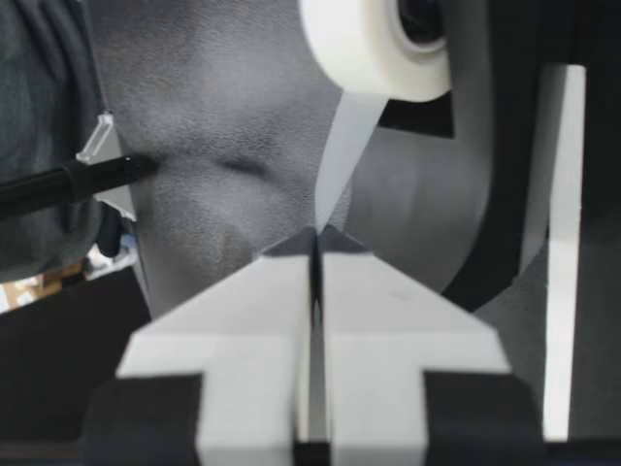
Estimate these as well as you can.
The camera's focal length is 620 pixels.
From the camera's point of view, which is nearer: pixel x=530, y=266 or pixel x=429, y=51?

pixel x=429, y=51

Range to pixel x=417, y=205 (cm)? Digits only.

18.2

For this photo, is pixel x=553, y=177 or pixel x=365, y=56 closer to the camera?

pixel x=365, y=56

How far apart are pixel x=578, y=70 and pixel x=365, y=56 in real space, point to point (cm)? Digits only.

6.4

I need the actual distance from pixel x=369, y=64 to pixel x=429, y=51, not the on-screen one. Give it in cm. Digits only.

1.8

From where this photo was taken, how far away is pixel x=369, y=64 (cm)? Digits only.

14.9

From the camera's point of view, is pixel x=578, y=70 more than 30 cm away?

No.

